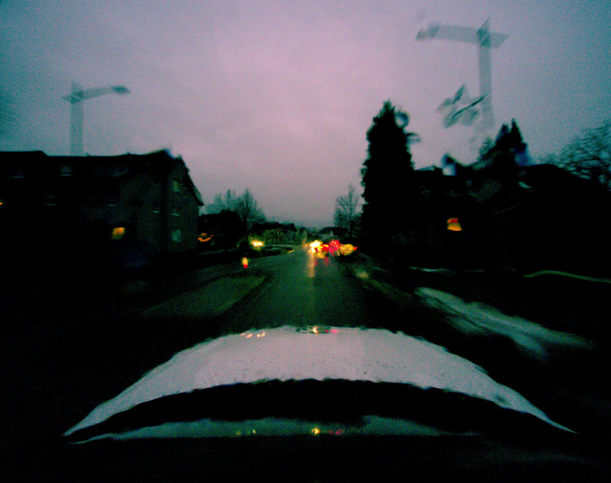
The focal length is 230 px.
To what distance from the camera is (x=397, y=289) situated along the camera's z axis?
22.7 feet

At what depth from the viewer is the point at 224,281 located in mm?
8510

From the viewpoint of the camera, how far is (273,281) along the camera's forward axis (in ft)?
28.5

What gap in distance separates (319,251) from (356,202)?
9.83 meters

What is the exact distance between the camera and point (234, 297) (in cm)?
624

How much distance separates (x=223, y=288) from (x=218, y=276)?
7.46ft

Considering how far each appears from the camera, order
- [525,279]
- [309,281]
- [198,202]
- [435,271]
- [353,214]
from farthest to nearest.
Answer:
[198,202] > [353,214] > [435,271] > [309,281] > [525,279]

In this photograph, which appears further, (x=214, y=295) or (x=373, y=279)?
(x=373, y=279)

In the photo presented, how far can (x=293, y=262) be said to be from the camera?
16.8 meters

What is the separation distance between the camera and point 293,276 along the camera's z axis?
984 centimetres

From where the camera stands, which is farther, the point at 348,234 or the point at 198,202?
the point at 198,202

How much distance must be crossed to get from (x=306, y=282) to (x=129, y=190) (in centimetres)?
2012

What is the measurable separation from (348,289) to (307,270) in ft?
15.8

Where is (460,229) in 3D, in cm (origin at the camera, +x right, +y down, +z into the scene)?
(1107, -80, 1673)

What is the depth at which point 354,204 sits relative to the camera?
705 inches

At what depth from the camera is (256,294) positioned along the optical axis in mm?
6616

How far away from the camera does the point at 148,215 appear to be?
864 inches

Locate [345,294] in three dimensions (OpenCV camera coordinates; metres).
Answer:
(1.02, 1.55, 6.55)

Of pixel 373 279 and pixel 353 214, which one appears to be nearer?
pixel 373 279

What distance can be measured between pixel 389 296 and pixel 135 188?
23.5m

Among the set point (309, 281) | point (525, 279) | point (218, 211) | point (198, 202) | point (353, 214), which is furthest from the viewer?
point (198, 202)

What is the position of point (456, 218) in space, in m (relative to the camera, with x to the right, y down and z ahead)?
(12.36, -1.82, 19.24)

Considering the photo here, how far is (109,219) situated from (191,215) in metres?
10.9
